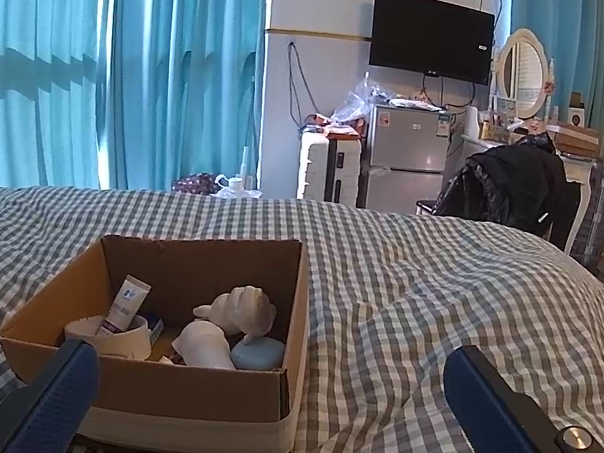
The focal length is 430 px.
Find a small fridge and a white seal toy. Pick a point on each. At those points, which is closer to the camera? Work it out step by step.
Small fridge: at (409, 141), depth ≈ 195.0 cm
White seal toy: at (244, 308), depth ≈ 38.7 cm
Depths: 38.7 < 195.0
Closer to the camera: white seal toy
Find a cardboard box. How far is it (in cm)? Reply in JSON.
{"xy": [183, 414], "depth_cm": 25.2}
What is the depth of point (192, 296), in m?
0.435
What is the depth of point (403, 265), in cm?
58.9
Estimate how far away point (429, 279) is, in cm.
54.5
